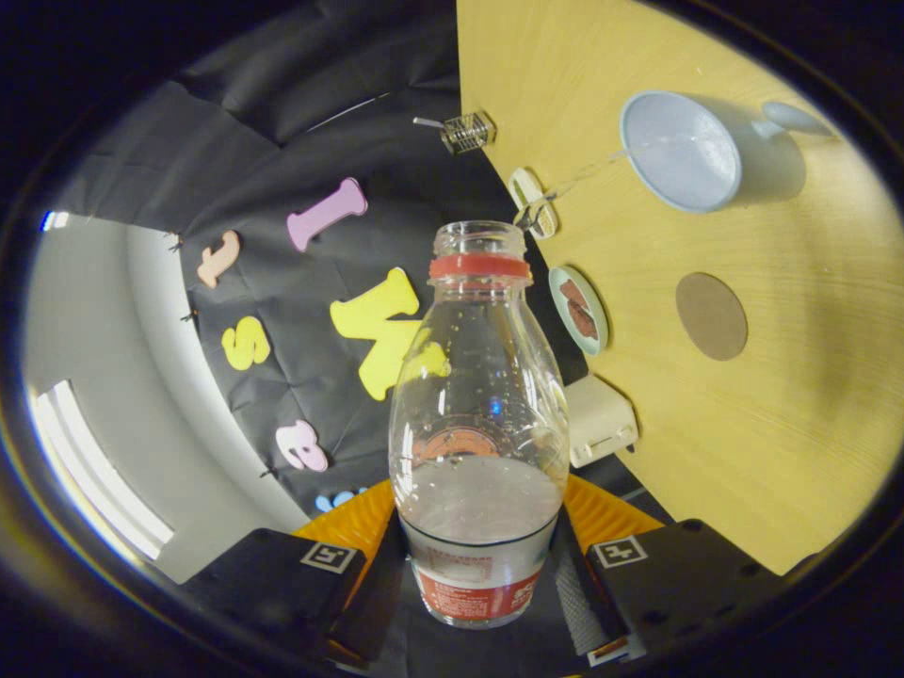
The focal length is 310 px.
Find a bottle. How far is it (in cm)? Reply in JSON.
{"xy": [479, 436], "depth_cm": 8.2}
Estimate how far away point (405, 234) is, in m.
0.752
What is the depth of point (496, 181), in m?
0.697
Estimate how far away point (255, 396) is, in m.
0.938
